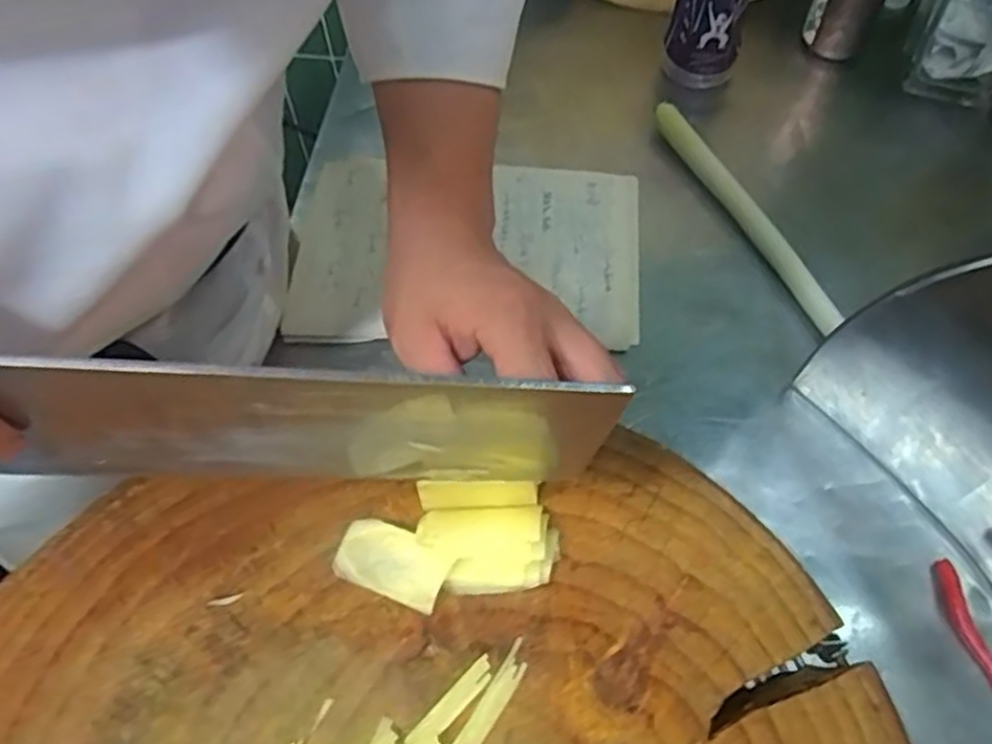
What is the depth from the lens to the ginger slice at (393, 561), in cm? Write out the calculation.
Edges: (341, 539), (444, 583)
Real size across the line of sight ≈ 4.9 cm
Size in the image = √((444 − 341)² + (583 − 539)²) = 112 px
Focal length ≈ 750 px
Distance from the camera = focal length × real size ÷ size in the image = 750 × 4.9 ÷ 112 = 32.8 cm
